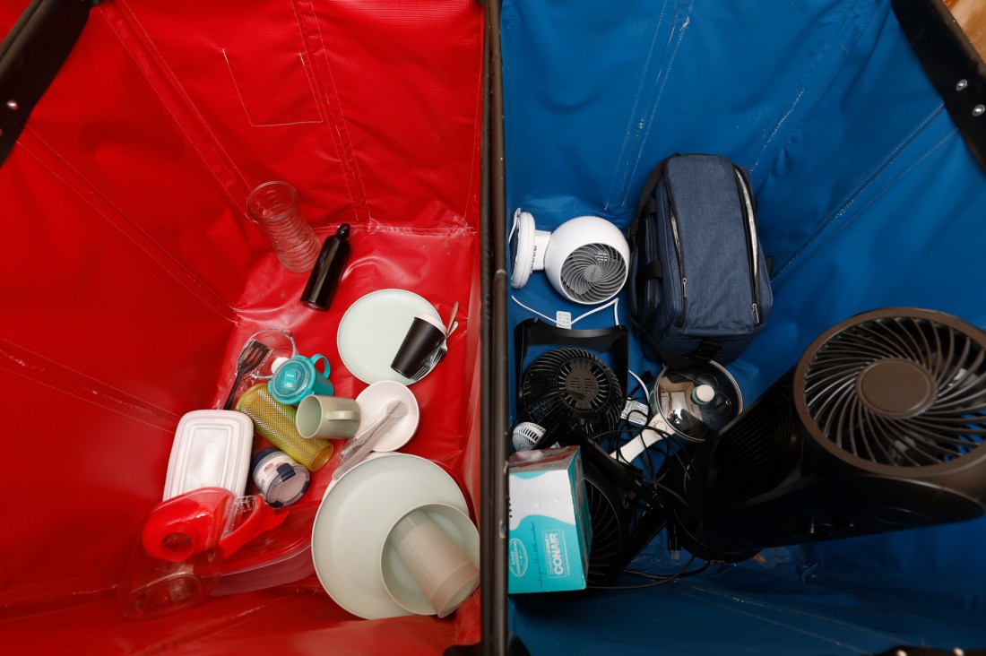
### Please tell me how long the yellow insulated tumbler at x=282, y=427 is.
16.9 cm

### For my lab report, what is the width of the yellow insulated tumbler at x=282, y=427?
6.4 cm

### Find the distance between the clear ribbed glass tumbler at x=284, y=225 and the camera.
92.5 cm

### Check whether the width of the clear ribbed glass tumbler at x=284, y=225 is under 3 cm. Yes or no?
no

